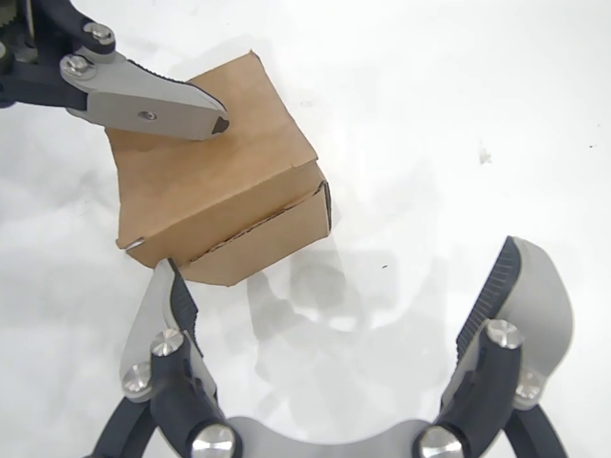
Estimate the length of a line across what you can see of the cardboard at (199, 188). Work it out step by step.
True size ≈ 8.0 cm
Opposite edges: (118, 231), (303, 134)
Apparent size = √((303 − 118)² + (231 − 134)²) = 209 px
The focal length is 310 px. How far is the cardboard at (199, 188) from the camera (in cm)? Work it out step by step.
Depth = focal length × true size / apparent size = 310 × 8.0 / 209 = 11.9 cm
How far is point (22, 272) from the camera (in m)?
0.207
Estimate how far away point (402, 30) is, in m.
0.242
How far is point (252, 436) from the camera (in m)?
0.057
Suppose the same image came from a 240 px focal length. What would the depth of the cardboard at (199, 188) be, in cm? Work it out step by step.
Depth = focal length × true size / apparent size = 240 × 8.0 / 209 = 9.2 cm
